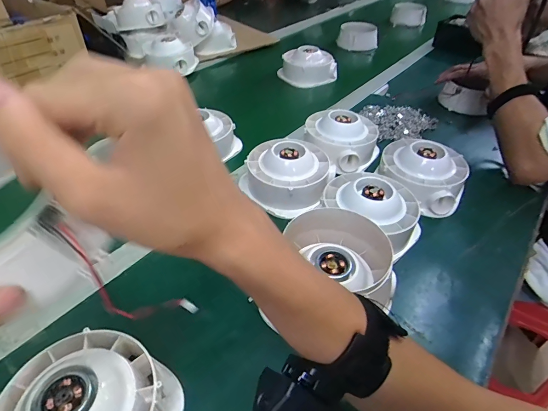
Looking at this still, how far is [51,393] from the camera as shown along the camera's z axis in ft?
0.88

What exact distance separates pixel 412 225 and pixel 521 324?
22.54 inches

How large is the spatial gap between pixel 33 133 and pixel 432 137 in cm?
72.9

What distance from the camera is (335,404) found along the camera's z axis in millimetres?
228

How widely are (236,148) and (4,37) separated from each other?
449 mm

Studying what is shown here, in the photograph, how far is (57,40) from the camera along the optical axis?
0.68m

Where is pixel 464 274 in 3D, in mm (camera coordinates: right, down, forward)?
(250, 90, 451)

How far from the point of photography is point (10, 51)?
62.3 cm

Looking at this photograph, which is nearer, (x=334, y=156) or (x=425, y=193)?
(x=425, y=193)

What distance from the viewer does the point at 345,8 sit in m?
1.46

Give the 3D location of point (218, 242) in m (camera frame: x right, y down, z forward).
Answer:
(-0.028, 0.018, 0.171)

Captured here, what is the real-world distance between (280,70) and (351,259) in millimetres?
676

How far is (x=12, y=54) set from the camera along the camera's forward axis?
0.63 meters

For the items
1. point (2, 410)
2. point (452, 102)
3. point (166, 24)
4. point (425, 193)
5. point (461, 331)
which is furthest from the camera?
point (166, 24)

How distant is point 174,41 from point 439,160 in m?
0.70

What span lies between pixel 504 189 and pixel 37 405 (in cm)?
68.4

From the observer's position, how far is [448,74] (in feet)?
2.51

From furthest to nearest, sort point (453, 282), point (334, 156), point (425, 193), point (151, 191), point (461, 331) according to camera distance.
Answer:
point (334, 156)
point (425, 193)
point (453, 282)
point (461, 331)
point (151, 191)

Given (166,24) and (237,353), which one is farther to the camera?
(166,24)

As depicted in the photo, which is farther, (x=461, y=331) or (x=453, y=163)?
(x=453, y=163)

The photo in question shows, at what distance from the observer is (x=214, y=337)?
0.37m

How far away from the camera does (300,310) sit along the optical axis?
19.9 cm

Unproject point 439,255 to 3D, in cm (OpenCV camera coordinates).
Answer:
(22.3, 6.8, 46.5)
